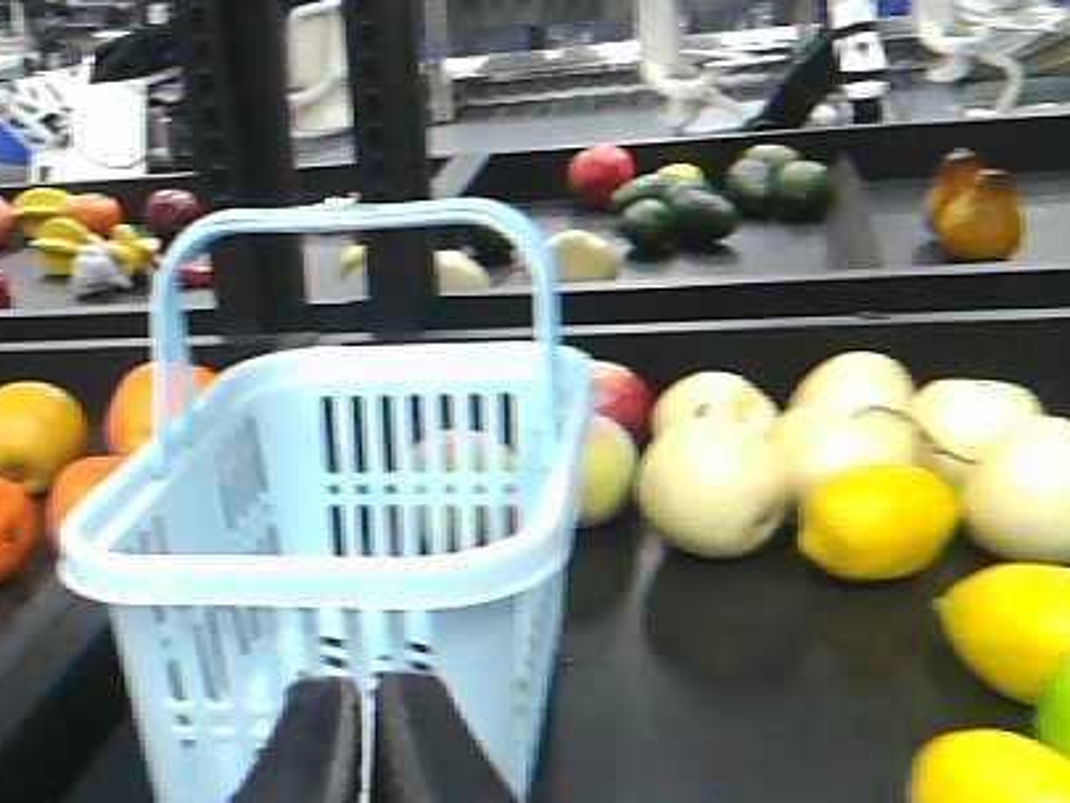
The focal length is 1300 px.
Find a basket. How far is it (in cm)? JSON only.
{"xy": [233, 674], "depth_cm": 50.5}
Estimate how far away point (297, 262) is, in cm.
113.6
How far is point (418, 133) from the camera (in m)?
1.051
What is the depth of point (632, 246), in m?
1.472
